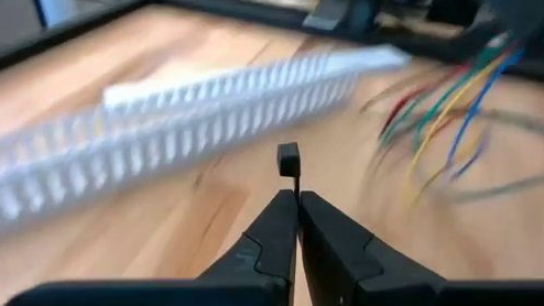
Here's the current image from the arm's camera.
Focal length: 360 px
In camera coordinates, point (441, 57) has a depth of 0.520 metres.
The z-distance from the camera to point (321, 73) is 0.380 metres.
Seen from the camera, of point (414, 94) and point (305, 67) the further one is point (414, 94).
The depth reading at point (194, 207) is 0.275 metres.
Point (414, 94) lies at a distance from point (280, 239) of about 0.417 metres.
